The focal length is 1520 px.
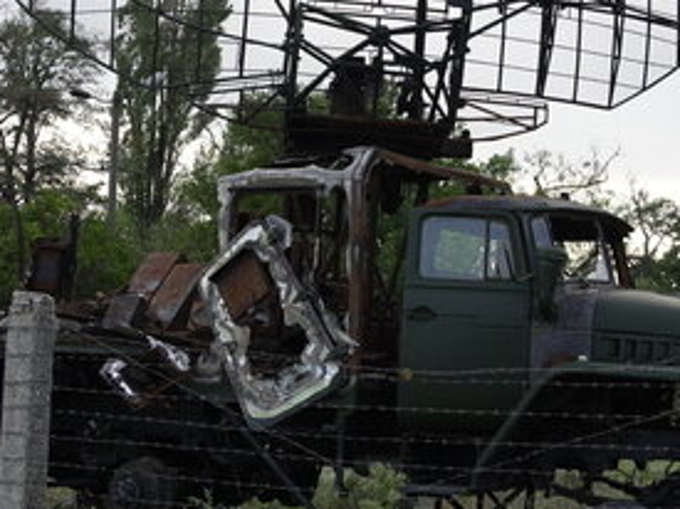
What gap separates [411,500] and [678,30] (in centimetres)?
653

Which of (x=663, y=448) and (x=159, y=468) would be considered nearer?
(x=663, y=448)

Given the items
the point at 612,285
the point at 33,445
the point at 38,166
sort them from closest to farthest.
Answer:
the point at 33,445 → the point at 612,285 → the point at 38,166

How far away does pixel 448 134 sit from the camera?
14328 millimetres

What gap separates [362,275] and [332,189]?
2.95 ft

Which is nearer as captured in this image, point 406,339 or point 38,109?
point 406,339

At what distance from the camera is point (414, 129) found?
14.0 meters

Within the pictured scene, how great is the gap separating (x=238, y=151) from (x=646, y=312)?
2552 centimetres

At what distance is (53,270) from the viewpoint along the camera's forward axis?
14.1 m

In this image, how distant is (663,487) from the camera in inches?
386

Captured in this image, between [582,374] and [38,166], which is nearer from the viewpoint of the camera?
[582,374]

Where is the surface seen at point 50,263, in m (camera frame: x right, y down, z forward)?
(-2.58, 0.07, 14.14)

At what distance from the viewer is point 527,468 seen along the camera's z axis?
10642 millimetres

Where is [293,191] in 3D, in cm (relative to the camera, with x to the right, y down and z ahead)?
(-38, -52, 1254)

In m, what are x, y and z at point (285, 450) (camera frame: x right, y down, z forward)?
(-0.42, 1.55, 12.28)

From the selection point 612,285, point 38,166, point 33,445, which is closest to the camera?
point 33,445

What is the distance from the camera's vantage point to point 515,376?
1073 cm

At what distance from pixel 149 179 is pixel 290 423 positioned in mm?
35782

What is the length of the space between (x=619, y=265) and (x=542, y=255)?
143 centimetres

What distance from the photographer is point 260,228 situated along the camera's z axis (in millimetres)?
11718

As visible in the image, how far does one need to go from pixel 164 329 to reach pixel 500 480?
3.10m

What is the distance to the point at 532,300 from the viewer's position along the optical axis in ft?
35.3

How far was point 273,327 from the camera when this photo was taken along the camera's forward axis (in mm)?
11961
